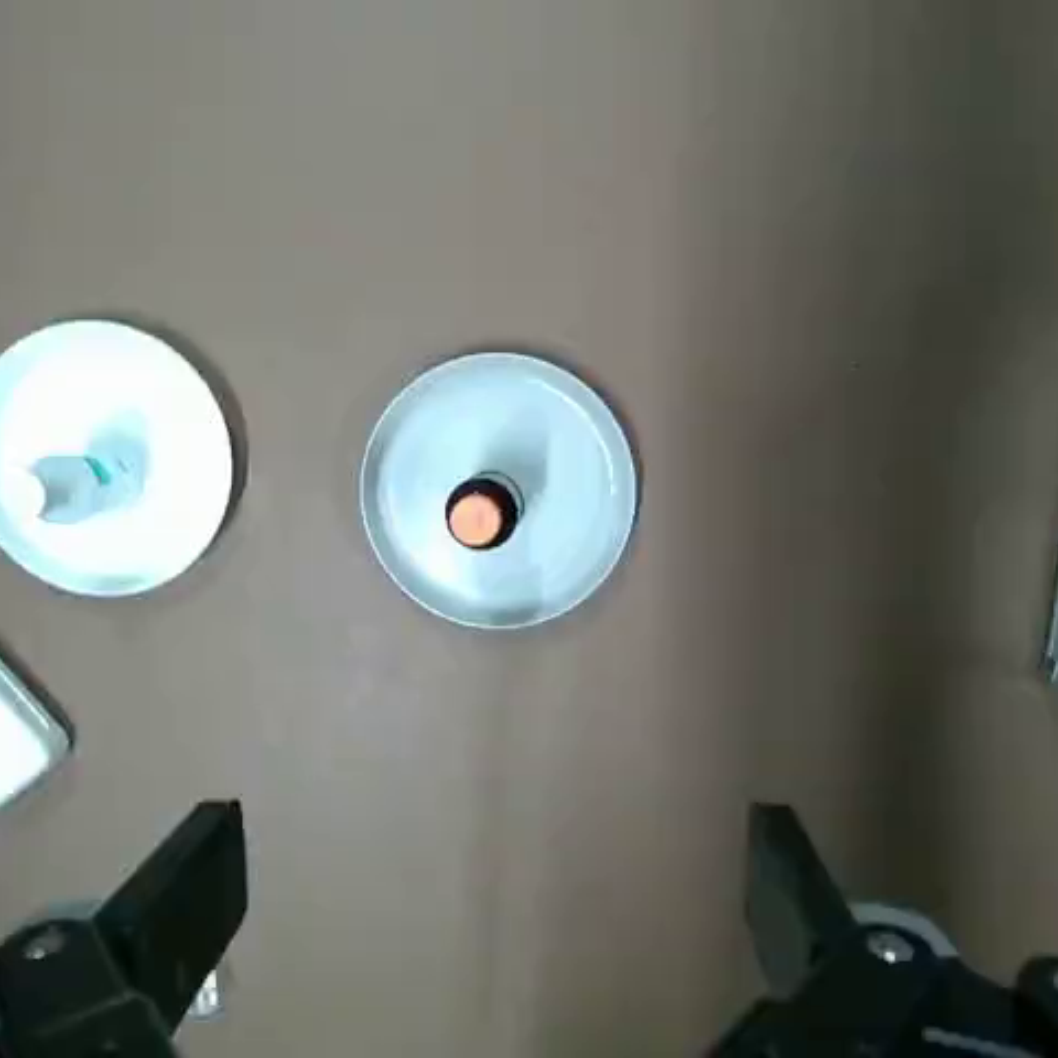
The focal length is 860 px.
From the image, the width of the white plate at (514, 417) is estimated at 0.185 m.
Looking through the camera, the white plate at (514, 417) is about 0.578 m away.
